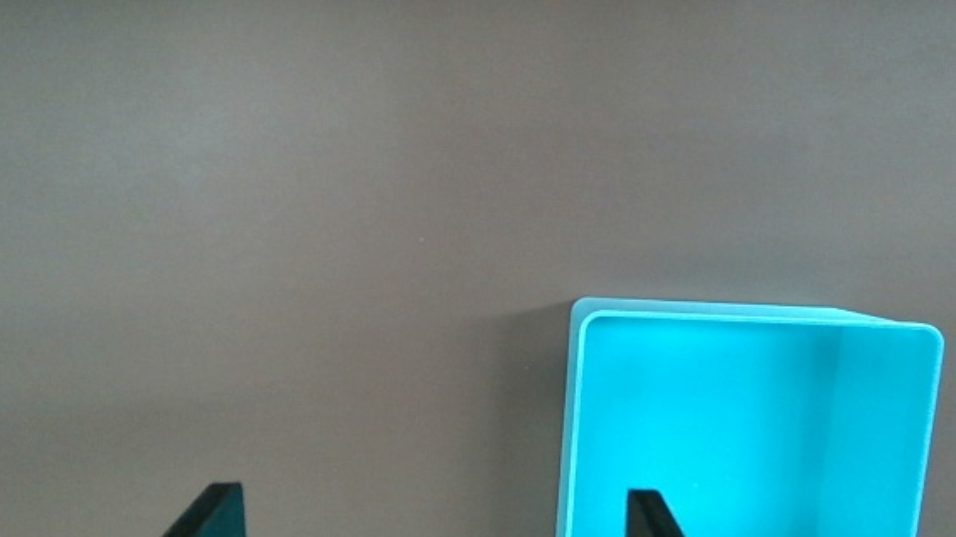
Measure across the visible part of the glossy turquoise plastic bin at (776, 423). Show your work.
Actual size ≈ 25.1 cm
Edges: (561, 479), (919, 499)
Size in pixels = √((919 - 561)² + (499 - 479)²) = 359 px
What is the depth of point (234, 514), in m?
0.143
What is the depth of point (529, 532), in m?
0.543
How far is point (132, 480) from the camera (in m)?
0.535
